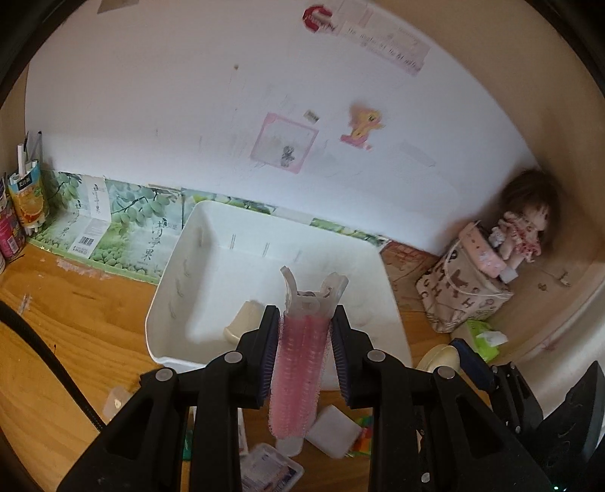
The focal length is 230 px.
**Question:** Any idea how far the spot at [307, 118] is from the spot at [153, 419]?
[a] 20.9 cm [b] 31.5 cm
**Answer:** b

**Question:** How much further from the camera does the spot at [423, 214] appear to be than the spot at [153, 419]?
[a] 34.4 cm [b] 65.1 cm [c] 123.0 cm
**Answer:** a

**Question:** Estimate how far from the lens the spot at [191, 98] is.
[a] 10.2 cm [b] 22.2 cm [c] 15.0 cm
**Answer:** b

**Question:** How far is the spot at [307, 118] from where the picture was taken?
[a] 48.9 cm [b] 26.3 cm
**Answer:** b

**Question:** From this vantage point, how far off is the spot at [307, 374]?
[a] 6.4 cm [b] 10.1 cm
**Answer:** b

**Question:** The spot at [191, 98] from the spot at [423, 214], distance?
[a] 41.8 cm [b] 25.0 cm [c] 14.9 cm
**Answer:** a

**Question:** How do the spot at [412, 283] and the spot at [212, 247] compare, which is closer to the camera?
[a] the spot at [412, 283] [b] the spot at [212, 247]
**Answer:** b

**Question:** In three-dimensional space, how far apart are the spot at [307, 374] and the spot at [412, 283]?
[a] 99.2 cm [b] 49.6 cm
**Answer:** b

